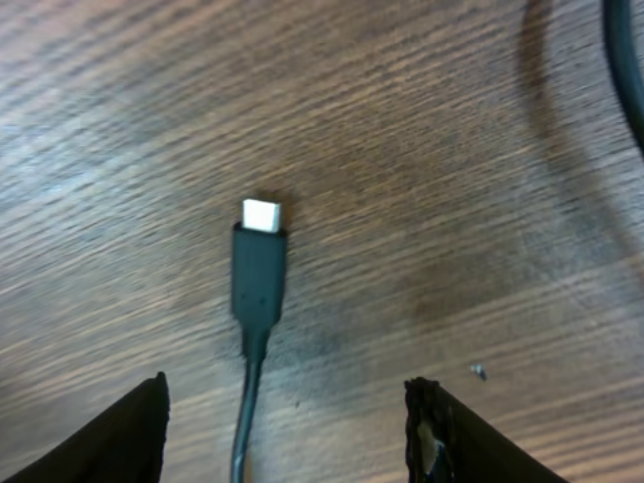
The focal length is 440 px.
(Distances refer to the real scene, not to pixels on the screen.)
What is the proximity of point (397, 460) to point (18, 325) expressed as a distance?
0.111 meters

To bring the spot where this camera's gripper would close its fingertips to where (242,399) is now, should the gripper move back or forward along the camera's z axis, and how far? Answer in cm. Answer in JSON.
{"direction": "forward", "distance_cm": 2.3}

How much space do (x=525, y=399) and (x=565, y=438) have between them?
1.9 centimetres

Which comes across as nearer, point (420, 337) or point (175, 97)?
point (175, 97)

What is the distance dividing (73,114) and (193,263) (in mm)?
41

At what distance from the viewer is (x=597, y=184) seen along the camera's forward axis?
9.5 cm

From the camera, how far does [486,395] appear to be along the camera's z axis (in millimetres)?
117

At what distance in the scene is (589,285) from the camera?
105mm

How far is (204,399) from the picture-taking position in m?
0.118

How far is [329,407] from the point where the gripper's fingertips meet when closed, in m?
0.028

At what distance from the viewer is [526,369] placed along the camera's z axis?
0.114 meters

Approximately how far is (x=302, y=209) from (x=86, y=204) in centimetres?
5.0

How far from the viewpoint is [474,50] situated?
8.5 centimetres

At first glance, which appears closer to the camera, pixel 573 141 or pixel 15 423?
pixel 573 141

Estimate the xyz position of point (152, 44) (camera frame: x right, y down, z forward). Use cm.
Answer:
(-3.4, -3.9, 8.3)

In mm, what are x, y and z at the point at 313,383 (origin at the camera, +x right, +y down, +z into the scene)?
(-3, 38, 116)

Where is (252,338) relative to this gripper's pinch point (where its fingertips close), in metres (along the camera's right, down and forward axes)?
(-0.010, -0.011, 0.012)

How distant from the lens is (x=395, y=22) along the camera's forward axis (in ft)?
0.272

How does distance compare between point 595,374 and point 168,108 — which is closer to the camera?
point 168,108

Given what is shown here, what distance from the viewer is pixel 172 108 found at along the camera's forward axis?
8.8cm

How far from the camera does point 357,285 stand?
0.343 ft

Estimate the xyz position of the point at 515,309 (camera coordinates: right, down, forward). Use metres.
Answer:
(0.046, 0.016, 0.107)

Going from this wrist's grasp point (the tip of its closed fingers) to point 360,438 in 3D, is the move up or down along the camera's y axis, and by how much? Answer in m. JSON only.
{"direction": "down", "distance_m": 0.021}

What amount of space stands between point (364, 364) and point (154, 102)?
8.0 cm

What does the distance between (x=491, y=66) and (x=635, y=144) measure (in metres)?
0.034
